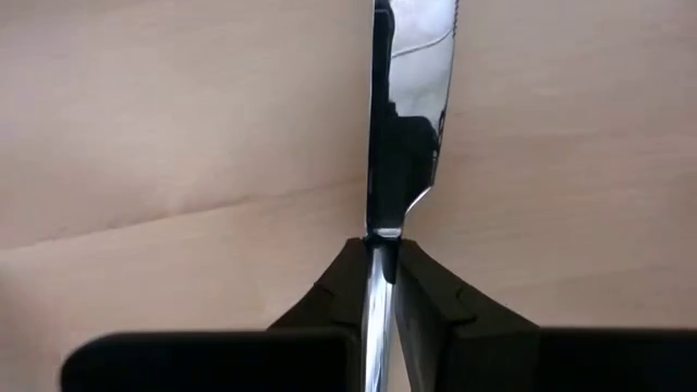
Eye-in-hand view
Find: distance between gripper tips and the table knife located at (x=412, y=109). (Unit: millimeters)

My estimate: 45 millimeters.

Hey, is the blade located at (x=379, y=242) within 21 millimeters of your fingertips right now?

Yep.

